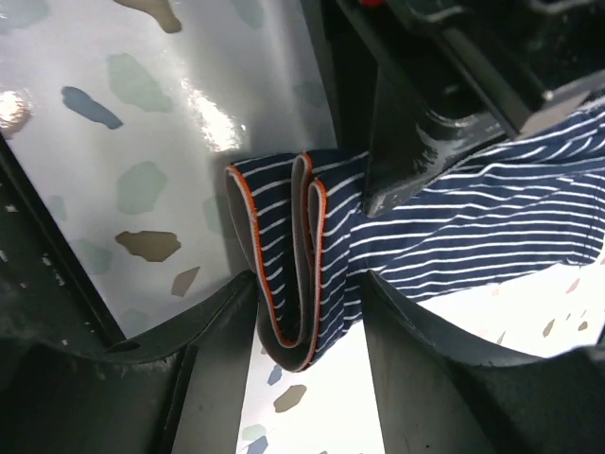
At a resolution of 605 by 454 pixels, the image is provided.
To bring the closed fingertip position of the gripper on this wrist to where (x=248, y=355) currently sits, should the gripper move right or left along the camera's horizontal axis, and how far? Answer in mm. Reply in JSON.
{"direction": "left", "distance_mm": 20}

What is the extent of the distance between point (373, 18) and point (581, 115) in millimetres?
168

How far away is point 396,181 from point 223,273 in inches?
3.22

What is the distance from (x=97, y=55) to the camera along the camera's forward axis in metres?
0.103

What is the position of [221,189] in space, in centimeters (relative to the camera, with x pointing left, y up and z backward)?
(3.2, 1.6, -13.4)

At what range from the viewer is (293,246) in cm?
13.3

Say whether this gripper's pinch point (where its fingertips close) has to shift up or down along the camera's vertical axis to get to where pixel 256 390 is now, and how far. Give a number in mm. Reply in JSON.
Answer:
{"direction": "down", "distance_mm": 57}

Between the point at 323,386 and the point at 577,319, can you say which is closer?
the point at 323,386

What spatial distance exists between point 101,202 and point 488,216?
0.555 ft

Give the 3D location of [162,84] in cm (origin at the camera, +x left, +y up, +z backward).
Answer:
(4.5, 4.5, -11.3)

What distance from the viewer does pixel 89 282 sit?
0.123 m

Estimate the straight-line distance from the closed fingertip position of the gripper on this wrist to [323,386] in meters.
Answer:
0.083

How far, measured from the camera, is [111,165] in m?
0.114

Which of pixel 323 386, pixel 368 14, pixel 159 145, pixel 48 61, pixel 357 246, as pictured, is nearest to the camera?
pixel 368 14

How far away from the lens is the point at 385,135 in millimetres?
86

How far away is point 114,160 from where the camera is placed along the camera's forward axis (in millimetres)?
114

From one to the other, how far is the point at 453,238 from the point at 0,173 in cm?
17.6

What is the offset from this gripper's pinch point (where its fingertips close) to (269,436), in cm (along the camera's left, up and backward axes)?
(2.0, -8.9, -4.4)

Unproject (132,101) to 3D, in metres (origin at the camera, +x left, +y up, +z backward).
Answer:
(0.053, 0.039, -0.111)

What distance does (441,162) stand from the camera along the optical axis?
7.1cm

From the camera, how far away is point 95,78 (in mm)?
104

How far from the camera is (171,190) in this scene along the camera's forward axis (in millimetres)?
126

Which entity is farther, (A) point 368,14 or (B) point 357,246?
(B) point 357,246

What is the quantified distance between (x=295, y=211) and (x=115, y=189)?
5.7 centimetres

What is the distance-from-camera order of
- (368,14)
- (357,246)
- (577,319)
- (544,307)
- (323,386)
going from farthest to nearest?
(577,319), (544,307), (323,386), (357,246), (368,14)

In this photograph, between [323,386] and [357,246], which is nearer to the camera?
[357,246]

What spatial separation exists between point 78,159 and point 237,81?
0.180 ft
